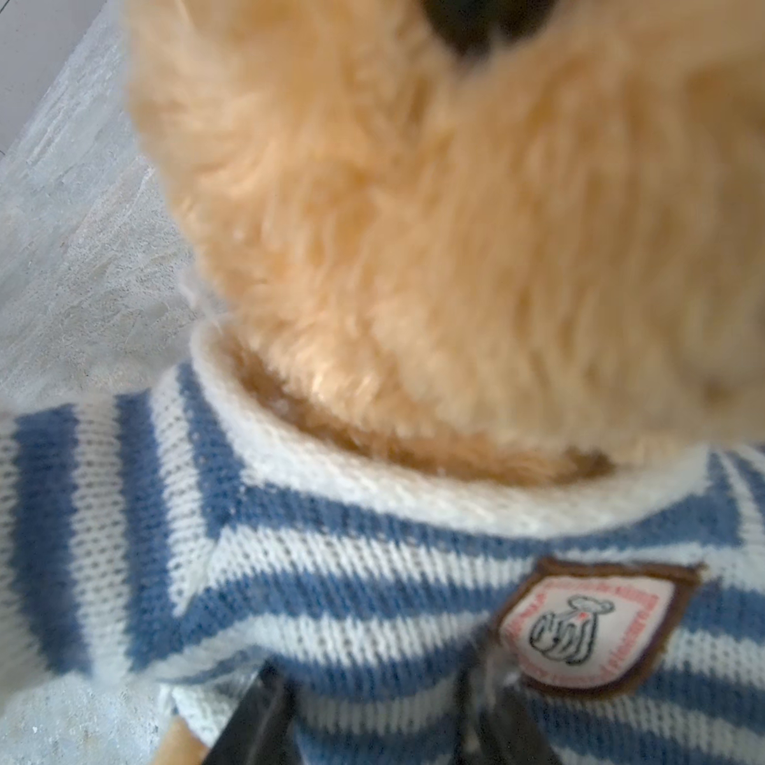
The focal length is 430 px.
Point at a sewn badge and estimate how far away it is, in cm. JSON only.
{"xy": [588, 623], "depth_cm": 8.2}
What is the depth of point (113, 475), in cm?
7.9
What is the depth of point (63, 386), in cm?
27.0
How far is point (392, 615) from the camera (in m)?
0.074
